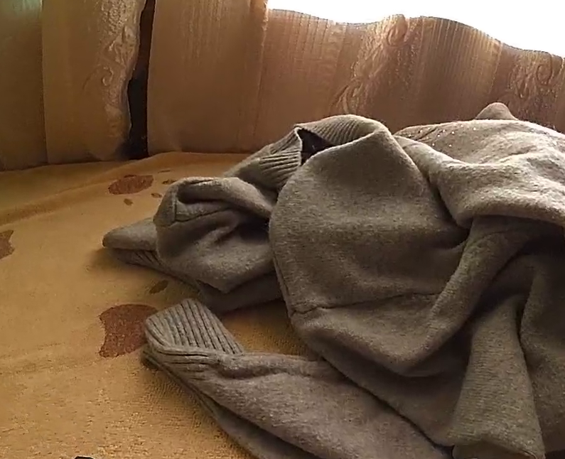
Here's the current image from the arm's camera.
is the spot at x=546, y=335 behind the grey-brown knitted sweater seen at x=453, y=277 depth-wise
No.
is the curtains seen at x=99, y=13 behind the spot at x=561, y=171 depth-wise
Yes.
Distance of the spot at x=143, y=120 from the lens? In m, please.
0.405 meters.
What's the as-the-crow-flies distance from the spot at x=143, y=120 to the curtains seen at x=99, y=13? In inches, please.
5.0 inches.
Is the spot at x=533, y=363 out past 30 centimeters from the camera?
No.
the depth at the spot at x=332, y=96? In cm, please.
39.4 centimeters.
